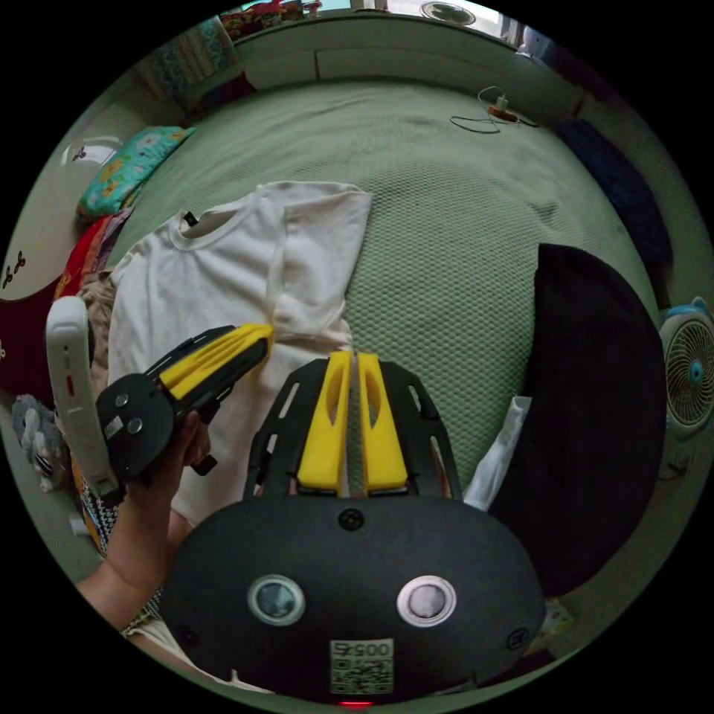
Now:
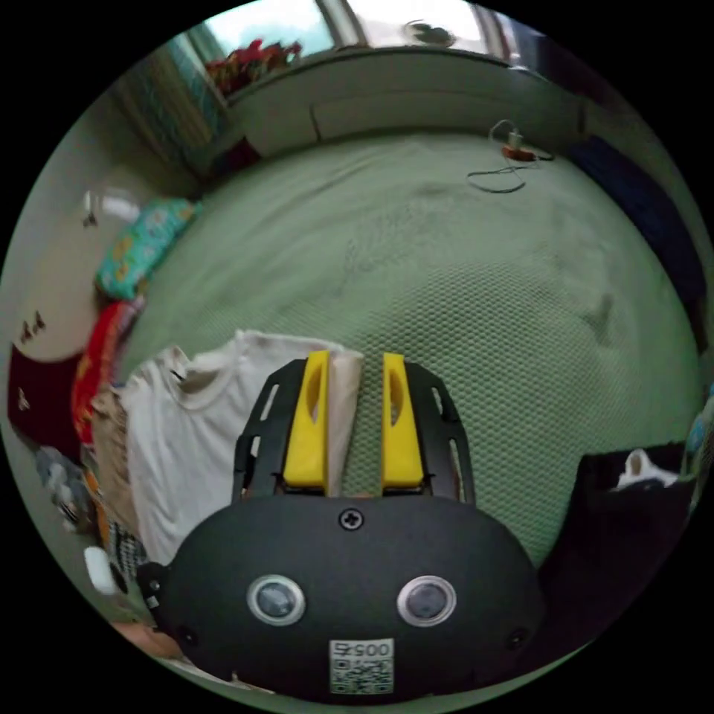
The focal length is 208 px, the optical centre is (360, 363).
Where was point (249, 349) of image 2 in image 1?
[270, 192]
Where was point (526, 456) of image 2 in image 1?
[490, 257]
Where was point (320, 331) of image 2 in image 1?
[331, 180]
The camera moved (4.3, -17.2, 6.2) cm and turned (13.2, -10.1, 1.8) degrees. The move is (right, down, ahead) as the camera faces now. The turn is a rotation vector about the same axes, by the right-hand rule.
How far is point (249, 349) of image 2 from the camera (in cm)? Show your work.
Same point in image 1: (270, 192)
Lens distortion: too large to triangulate
Estimated depth ≈ 24.3 cm
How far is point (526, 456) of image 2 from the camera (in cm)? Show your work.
Same point in image 1: (490, 257)
Lens distortion: too large to triangulate
Estimated depth ≈ 14.1 cm
